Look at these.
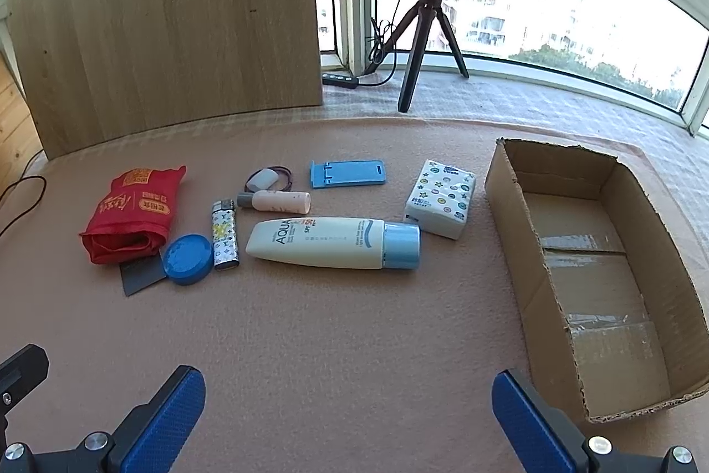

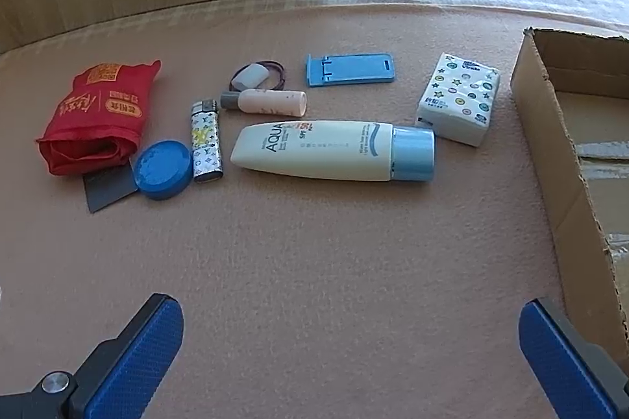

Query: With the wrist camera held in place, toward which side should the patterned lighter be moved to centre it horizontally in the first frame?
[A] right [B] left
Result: [A]
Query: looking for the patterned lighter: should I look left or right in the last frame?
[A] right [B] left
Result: [B]
